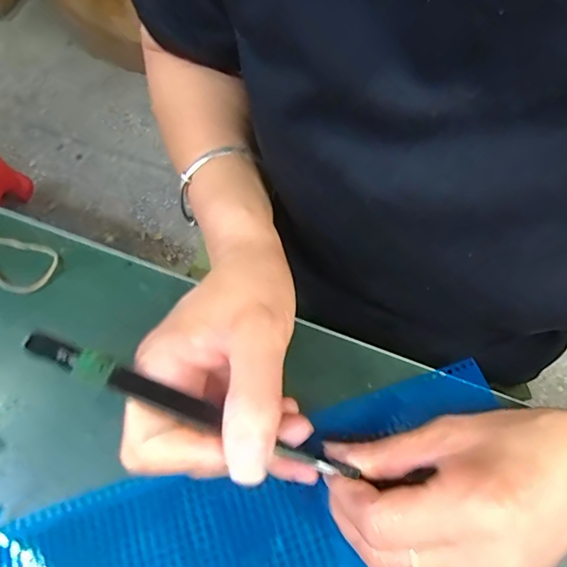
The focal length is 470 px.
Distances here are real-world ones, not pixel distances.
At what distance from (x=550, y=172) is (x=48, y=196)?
1272 mm

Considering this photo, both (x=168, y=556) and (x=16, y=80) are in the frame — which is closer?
(x=168, y=556)

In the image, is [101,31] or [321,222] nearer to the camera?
[321,222]

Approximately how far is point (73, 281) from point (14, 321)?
0.128 feet

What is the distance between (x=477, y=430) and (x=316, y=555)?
0.325 feet

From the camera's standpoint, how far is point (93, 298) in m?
0.29

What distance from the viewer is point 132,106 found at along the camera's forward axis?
138.6 centimetres

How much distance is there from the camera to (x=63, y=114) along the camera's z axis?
138.3 centimetres

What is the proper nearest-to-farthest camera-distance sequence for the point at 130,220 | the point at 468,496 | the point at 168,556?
the point at 468,496, the point at 168,556, the point at 130,220

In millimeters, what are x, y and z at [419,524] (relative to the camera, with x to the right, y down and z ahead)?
(51, 91, 171)

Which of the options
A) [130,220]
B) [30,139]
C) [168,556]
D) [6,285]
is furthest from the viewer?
[30,139]

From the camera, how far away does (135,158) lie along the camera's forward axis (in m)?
1.33

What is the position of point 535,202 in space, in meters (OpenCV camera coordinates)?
(0.111, -0.035, 0.205)

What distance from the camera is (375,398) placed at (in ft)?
0.84

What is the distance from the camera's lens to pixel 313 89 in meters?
0.22

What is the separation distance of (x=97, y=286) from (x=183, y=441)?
0.15m

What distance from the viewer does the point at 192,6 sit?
0.29 meters

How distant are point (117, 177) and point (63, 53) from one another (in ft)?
1.49

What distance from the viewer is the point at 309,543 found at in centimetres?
22.5

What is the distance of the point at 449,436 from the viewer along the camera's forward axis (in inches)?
8.08

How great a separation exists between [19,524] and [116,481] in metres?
0.05

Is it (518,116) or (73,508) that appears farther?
(73,508)

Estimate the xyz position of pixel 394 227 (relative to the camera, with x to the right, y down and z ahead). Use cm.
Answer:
(5.9, -3.0, 25.3)
